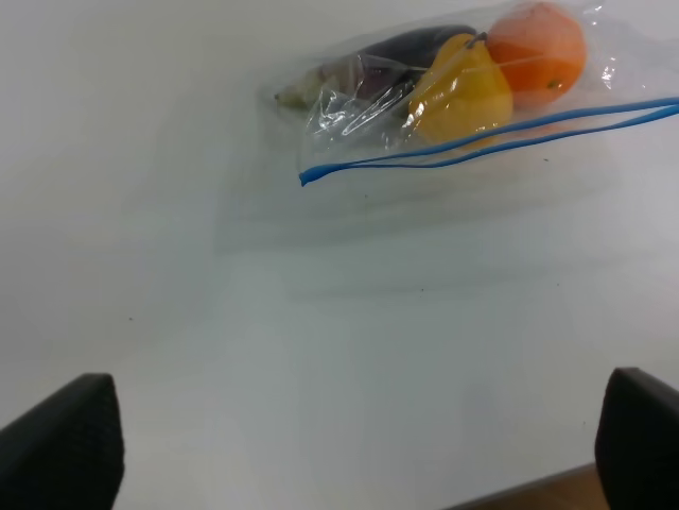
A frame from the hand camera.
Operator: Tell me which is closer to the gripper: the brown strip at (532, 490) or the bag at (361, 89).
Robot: The brown strip
